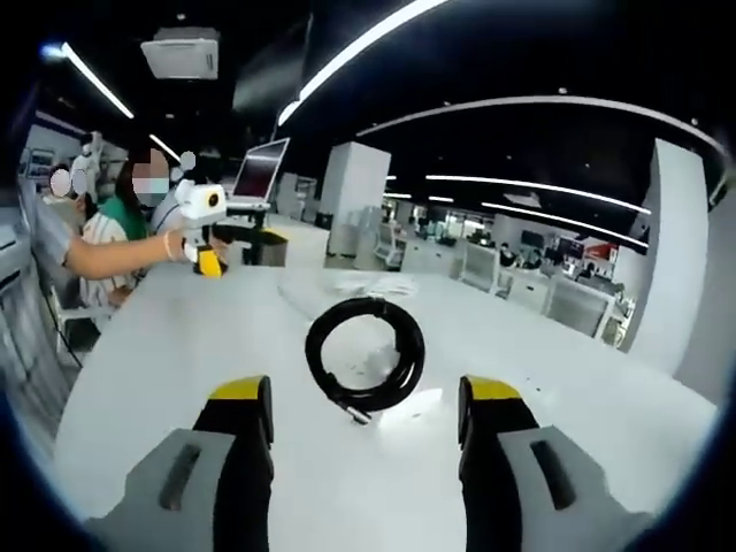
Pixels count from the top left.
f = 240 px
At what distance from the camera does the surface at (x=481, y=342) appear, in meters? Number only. 0.461
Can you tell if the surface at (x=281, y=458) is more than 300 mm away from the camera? no
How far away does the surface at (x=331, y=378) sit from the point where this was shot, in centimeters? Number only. 17.8
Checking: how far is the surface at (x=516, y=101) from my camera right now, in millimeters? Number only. 1950
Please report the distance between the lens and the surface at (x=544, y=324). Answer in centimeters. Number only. 64.2
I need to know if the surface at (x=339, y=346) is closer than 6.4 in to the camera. no
